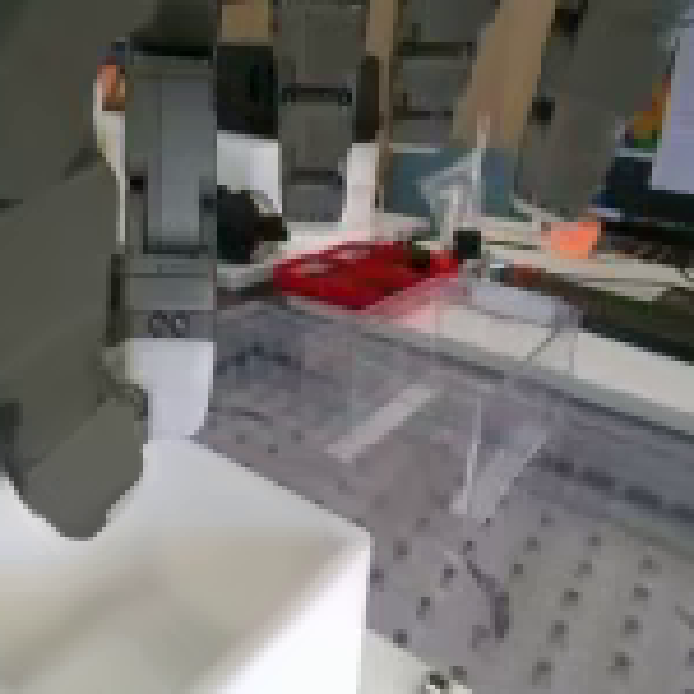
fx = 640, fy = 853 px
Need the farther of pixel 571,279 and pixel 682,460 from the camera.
pixel 571,279

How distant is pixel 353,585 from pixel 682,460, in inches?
about 12.6 inches

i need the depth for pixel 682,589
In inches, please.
about 12.2 inches

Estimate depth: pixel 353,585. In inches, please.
about 7.5 inches

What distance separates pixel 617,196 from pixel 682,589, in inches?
about 34.5 inches

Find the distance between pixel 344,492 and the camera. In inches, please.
about 13.6 inches

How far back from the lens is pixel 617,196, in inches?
about 43.0 inches

